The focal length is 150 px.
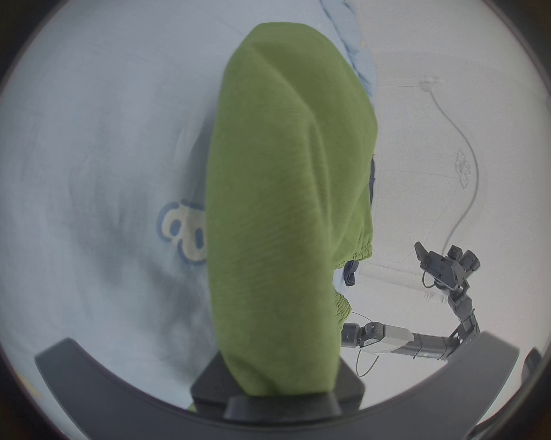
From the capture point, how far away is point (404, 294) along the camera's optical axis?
1.963 feet

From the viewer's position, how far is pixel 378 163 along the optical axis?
0.75 meters

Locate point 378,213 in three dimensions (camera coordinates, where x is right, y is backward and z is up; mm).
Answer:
(578, -740, 37)

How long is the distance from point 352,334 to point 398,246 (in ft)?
1.82

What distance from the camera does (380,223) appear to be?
72.9 centimetres

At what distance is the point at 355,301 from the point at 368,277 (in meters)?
0.17

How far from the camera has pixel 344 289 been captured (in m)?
0.53

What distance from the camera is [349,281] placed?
454 mm

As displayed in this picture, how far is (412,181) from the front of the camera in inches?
24.54

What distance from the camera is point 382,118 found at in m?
0.73

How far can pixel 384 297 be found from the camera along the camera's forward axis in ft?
2.16

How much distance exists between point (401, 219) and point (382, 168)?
312mm

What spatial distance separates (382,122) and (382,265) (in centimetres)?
88.4

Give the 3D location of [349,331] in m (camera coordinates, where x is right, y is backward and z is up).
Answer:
(0.228, -0.367, -0.344)

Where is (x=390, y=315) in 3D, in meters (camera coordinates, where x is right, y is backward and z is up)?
(0.642, -0.622, -0.533)

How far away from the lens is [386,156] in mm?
720
